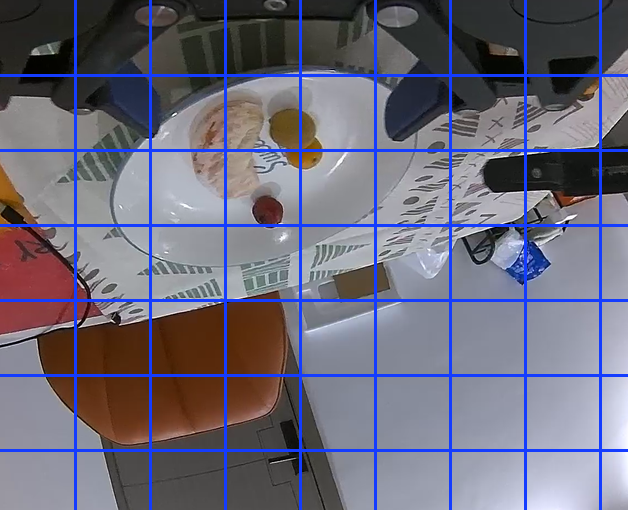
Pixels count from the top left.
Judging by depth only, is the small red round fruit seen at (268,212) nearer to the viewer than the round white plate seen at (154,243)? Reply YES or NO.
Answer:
NO
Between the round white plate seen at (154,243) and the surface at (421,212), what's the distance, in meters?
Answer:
0.310 m
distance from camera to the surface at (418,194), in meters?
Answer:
0.423 m
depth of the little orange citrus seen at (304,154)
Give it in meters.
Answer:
0.256 m
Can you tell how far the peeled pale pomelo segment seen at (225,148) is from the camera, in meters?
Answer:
0.233 m
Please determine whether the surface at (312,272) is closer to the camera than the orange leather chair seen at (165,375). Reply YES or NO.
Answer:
YES
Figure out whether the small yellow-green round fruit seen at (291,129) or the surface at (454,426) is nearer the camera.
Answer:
the small yellow-green round fruit seen at (291,129)
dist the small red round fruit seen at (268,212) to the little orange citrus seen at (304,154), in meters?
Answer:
0.075 m
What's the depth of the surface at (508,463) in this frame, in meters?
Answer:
1.587 m
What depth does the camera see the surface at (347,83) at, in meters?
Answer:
0.213 m
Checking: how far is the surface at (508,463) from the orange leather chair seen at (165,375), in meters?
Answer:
1.659 m
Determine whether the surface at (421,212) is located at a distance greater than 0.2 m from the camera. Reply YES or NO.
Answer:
YES
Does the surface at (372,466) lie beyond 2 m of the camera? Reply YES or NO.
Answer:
NO
